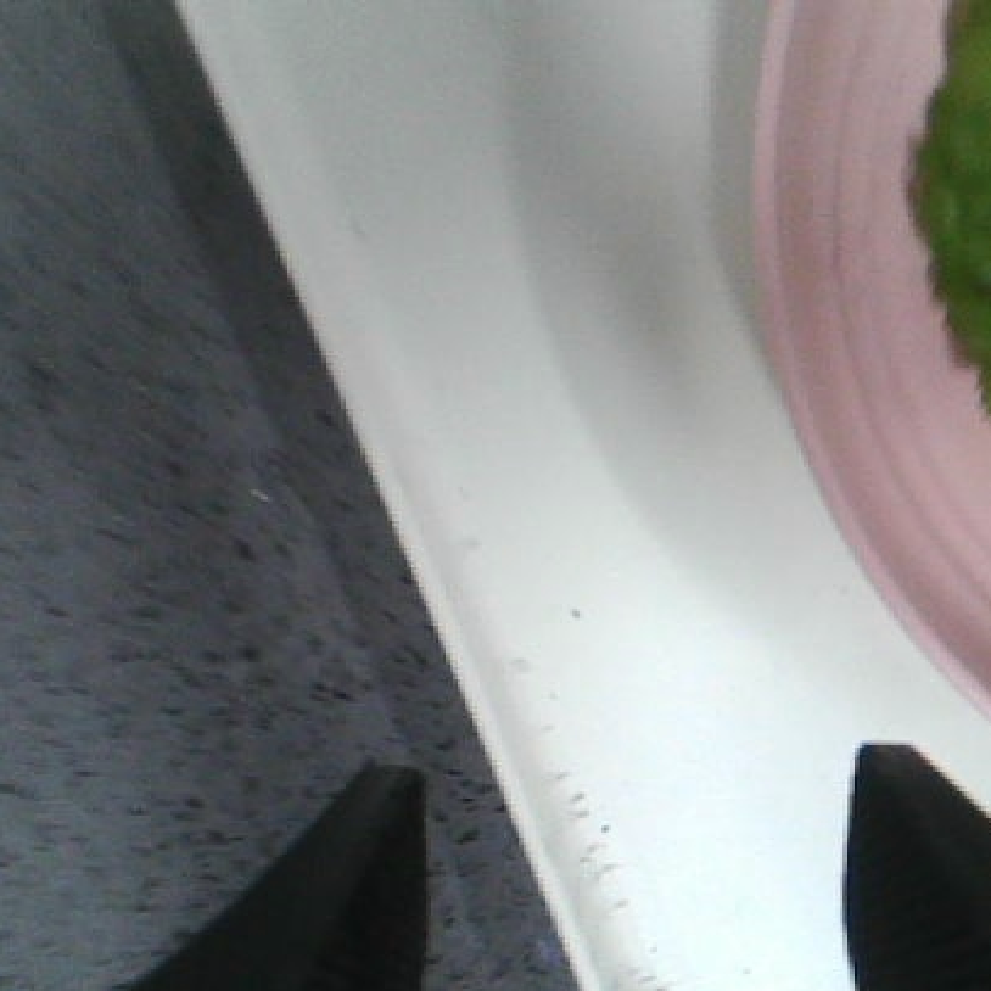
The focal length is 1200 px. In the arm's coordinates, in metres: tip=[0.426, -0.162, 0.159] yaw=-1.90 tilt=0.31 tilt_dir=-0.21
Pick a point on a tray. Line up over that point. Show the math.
Tray: pixel (502, 188)
Going straight down, the gripper lands at: (641, 663)
Error right in the image ≈ -0.025 m
Error up in the image ≈ 0.082 m
Image right, in the arm's axes = (cos(yaw), sin(yaw)) = (cos(-1.90), sin(-1.90)) = (-0.323, -0.946)
Image up, in the arm's axes = (-sin(yaw), cos(yaw)) = (0.946, -0.323)
Move = error right × image right + error up × image up = -0.025 × (-0.323, -0.946) + 0.082 × (0.946, -0.323) = (0.086, -0.003) m
Goal = tip + move = (0.426, -0.162) + (0.086, -0.003) = (0.512, -0.165) m
Distance to move = √(0.086² + (-0.003)²) = 0.086 m
Already lined up (within 0.02 m)? 0.086 ≥ 0.02, so no
